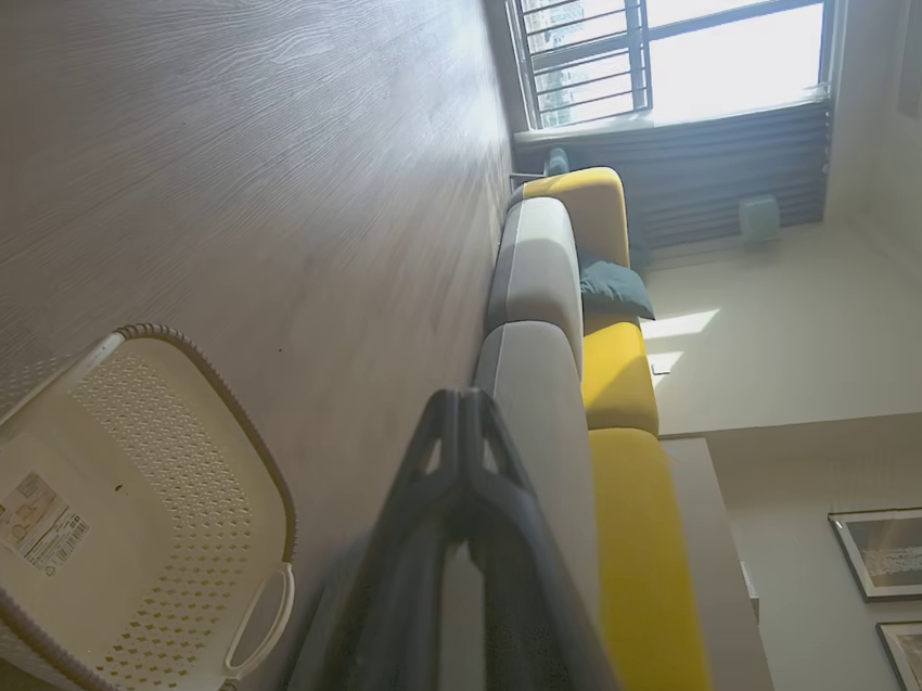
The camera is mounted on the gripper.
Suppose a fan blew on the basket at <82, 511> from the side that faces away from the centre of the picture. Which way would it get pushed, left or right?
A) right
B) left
A
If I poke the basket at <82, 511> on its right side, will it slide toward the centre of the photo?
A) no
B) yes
A
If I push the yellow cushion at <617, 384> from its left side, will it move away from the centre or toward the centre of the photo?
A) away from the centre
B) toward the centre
A
